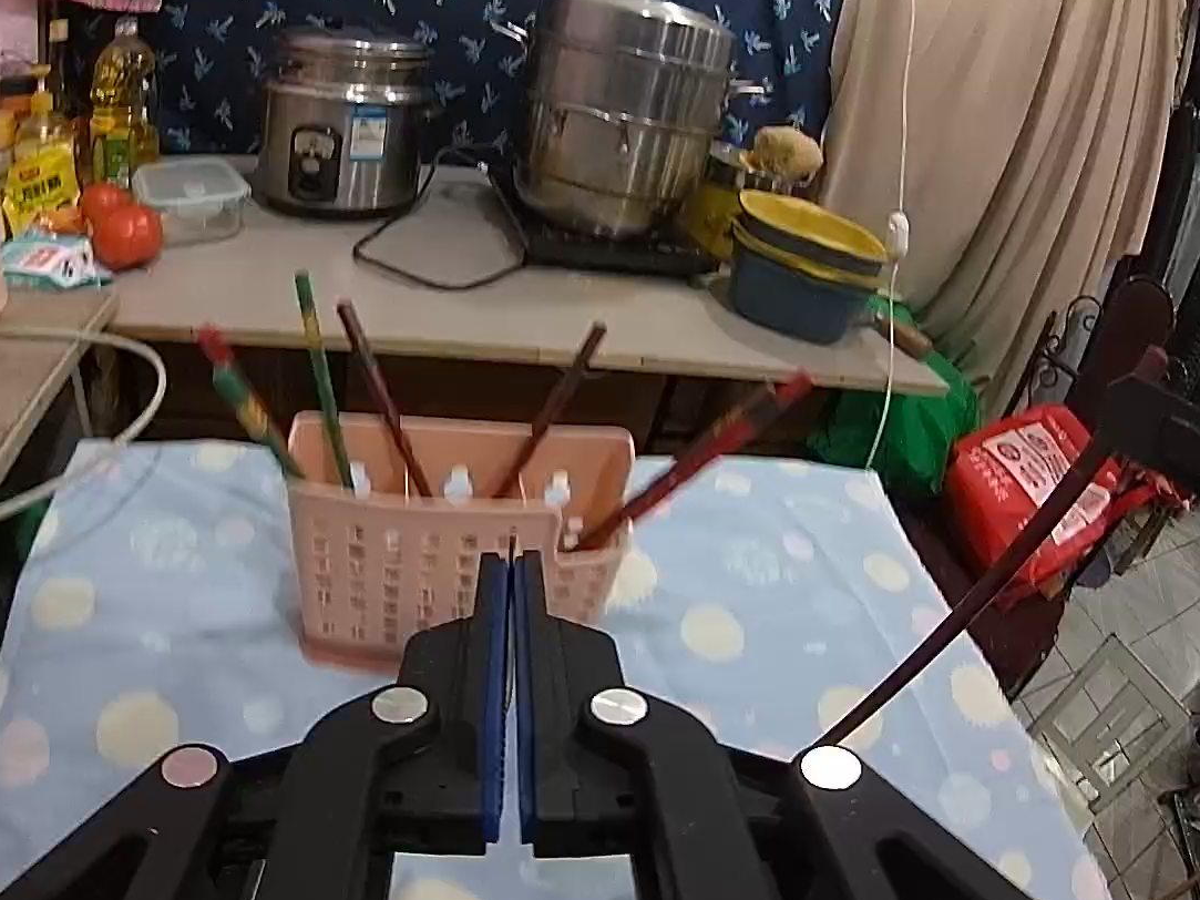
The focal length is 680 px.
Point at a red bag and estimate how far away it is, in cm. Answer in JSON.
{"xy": [1005, 471], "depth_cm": 91.4}
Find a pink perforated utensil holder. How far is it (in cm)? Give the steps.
Pixel: (383, 562)
Edge pixels: (293, 536), (623, 553)
Apparent span = √((623 − 293)² + (553 − 536)²) = 330 px
Actual span ≈ 17.7 cm
Depth = focal length × actual span / apparent span = 680 × 17.7 / 330 = 36.5 cm
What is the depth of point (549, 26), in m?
0.79
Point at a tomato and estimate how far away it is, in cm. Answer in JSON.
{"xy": [131, 236], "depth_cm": 68.9}
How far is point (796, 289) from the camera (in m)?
0.81
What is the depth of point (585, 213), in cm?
87.8
